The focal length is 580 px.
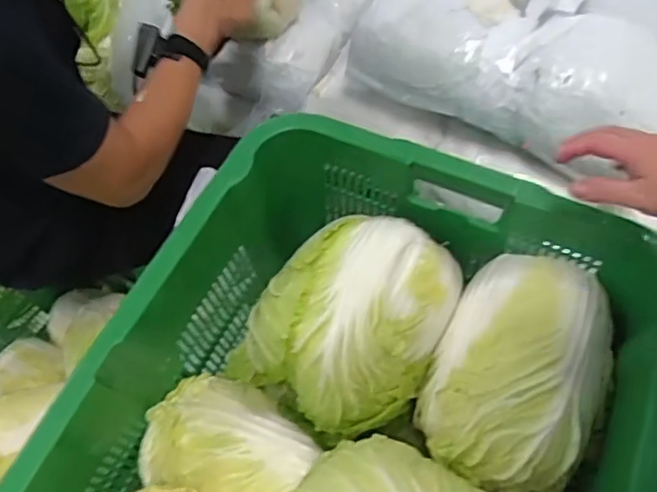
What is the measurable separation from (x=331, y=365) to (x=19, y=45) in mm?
474

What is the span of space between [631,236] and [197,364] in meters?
0.608

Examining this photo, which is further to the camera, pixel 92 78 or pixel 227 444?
pixel 92 78

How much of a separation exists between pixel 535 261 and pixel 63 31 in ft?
3.113

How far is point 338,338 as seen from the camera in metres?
0.575

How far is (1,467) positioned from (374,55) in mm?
847

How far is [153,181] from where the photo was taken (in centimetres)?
76.7

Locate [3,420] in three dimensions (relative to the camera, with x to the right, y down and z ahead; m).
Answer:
(-0.526, 0.282, 0.939)

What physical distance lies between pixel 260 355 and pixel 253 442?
0.296 feet

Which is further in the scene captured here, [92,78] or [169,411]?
[92,78]

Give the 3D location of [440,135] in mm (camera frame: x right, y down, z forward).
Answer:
(161, -159, 832)

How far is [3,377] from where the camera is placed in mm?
1100

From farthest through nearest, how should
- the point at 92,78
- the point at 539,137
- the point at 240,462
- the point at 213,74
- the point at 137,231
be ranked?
the point at 92,78
the point at 213,74
the point at 137,231
the point at 539,137
the point at 240,462

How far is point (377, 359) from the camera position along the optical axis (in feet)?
1.899

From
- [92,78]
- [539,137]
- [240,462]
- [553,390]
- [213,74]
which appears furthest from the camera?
[92,78]

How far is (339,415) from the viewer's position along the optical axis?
0.588 metres

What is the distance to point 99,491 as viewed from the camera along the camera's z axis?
73.8cm

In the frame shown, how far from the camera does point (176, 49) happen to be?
2.546 feet

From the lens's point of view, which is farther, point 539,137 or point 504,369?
point 539,137

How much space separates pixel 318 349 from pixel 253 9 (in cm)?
59.5

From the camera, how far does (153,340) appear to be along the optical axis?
26.69 inches

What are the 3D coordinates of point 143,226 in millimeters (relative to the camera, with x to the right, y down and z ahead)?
(-268, -28, 839)

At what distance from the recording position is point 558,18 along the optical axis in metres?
0.727
